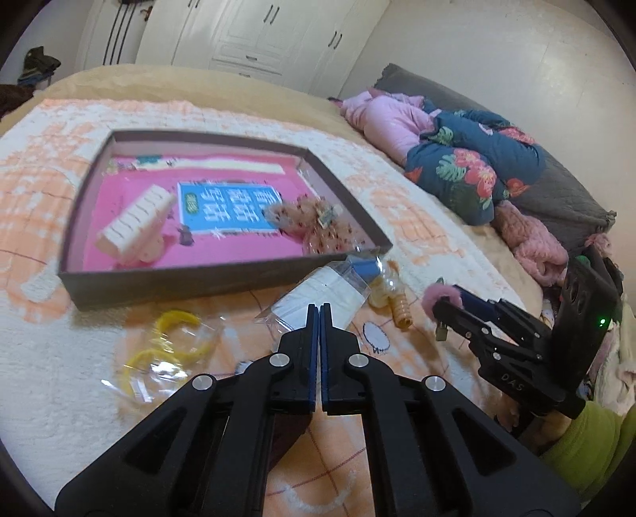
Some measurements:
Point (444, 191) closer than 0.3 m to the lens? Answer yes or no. No
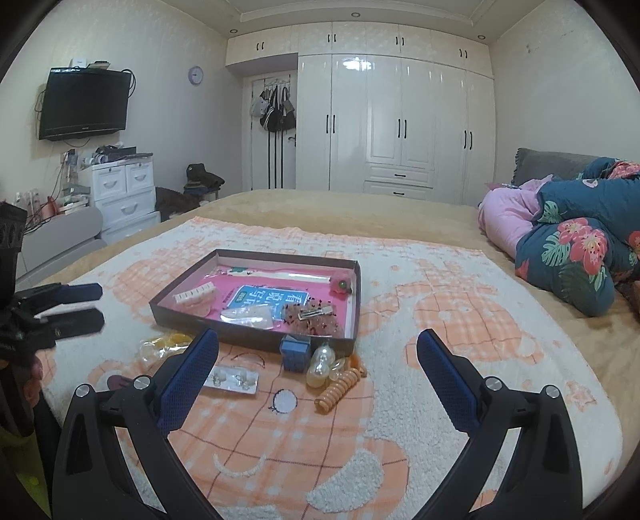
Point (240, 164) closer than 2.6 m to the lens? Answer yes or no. No
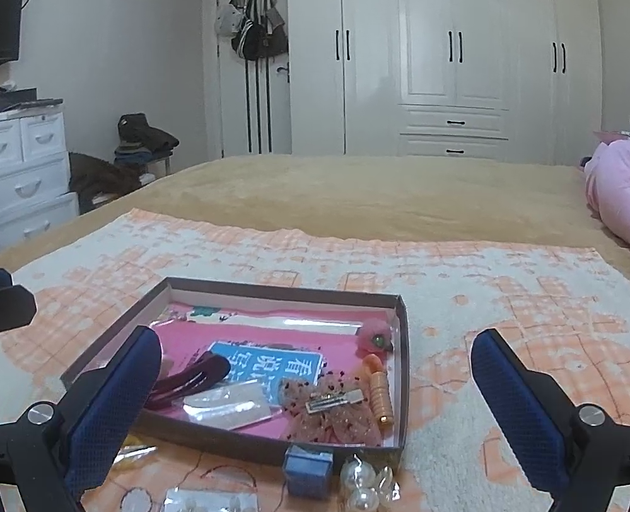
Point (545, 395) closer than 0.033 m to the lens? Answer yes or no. No
